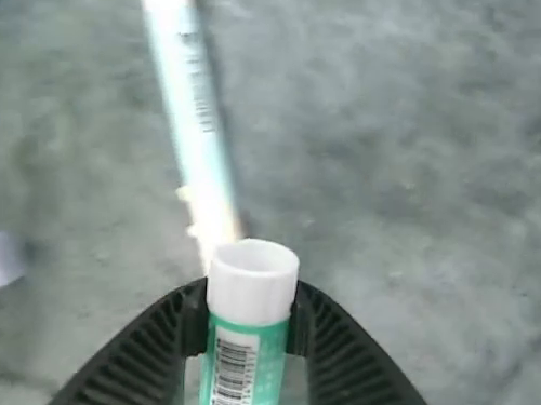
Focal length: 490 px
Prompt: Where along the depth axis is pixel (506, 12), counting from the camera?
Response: 5in

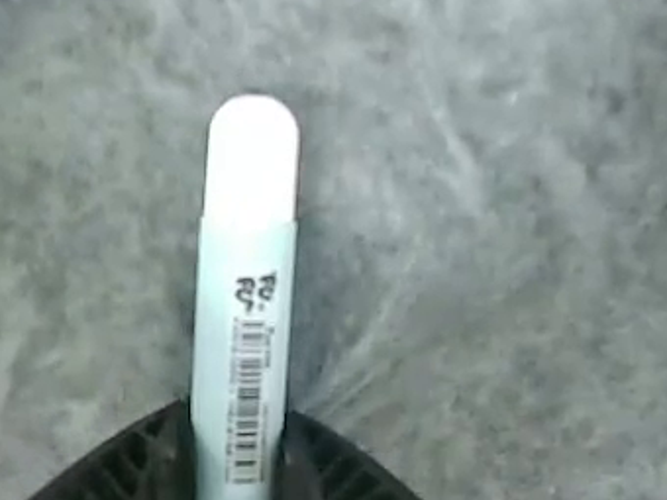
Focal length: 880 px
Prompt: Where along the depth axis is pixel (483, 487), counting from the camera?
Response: 5in

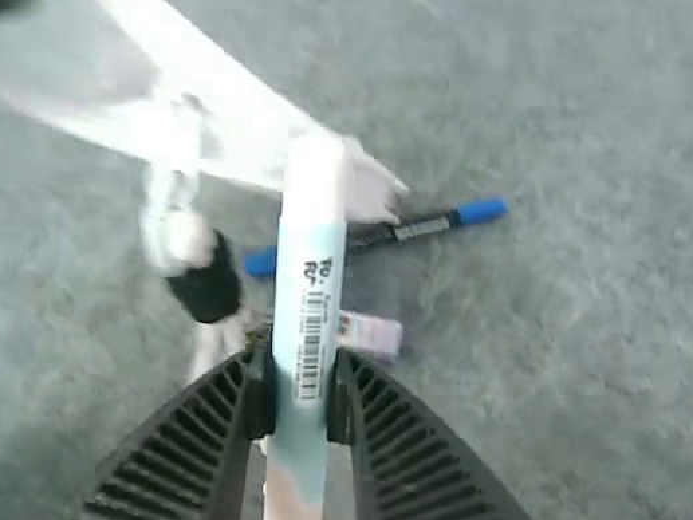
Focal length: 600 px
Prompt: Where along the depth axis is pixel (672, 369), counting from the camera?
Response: 11in

